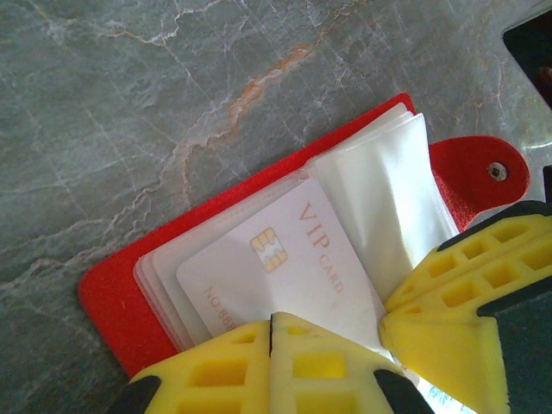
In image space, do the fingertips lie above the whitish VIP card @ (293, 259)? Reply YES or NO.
NO.
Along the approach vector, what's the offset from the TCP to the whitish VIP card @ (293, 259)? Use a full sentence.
The forward offset of the whitish VIP card @ (293, 259) from the gripper's fingertips along the gripper's axis is 0.7 in.
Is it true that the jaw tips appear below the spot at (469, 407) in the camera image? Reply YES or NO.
NO.
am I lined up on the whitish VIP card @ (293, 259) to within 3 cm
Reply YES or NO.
YES
